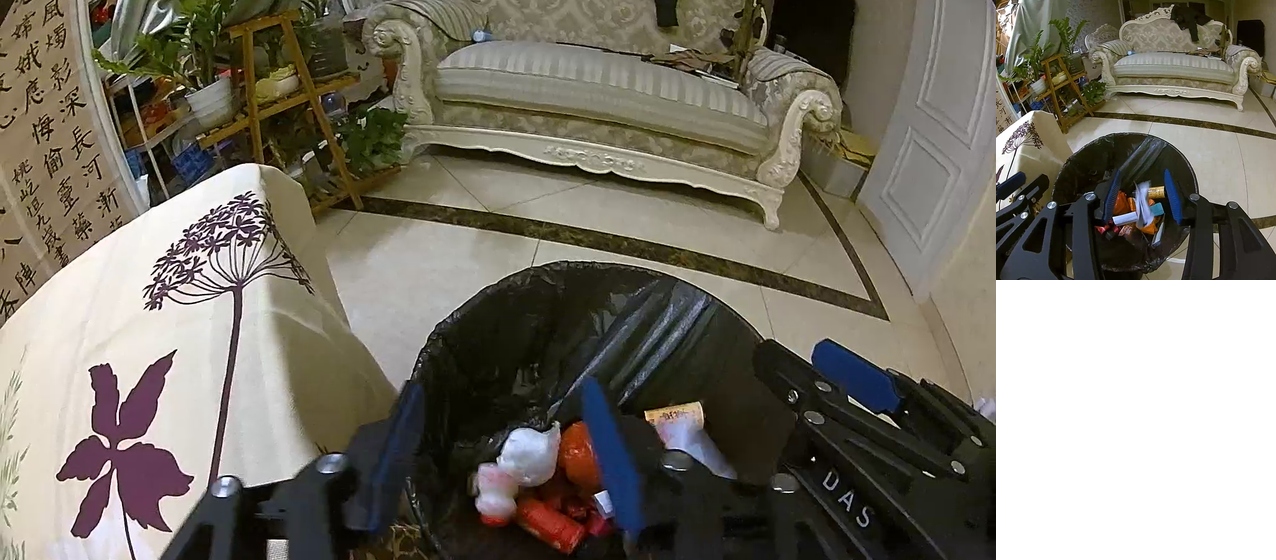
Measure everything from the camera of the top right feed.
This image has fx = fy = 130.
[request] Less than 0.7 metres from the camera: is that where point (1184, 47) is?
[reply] no
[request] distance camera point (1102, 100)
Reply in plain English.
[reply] From the viewpoint of this photo, point (1102, 100) is 1.371 metres away.
